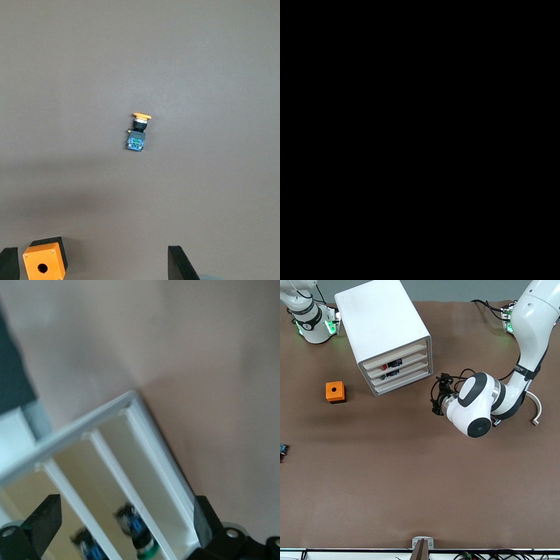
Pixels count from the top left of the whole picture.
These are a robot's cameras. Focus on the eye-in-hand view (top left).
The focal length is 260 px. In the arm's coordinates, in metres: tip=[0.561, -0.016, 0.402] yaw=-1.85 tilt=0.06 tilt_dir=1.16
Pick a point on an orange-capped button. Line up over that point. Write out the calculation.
Orange-capped button: pixel (138, 131)
Spot straight below the gripper: (114, 165)
Gap right in the picture ≈ 0.051 m
Gap up in the picture ≈ 0.077 m
Picture right, in the arm's axes = (cos(yaw), sin(yaw)) = (cos(-1.85), sin(-1.85)) = (-0.276, -0.961)
Picture up, in the arm's axes = (-sin(yaw), cos(yaw)) = (0.961, -0.276)
Move = gap right * picture right + gap up * picture up = 0.051 * (-0.276, -0.961) + 0.077 * (0.961, -0.276) = (0.060, -0.070) m
Target = tip + move = (0.561, -0.016) + (0.060, -0.070) = (0.621, -0.086) m
Length of the move = sqrt(0.060^2 + (-0.070)^2) = 0.092 m
Lined up before the move (within 0.02 m)? 0.092 >= 0.02, so no
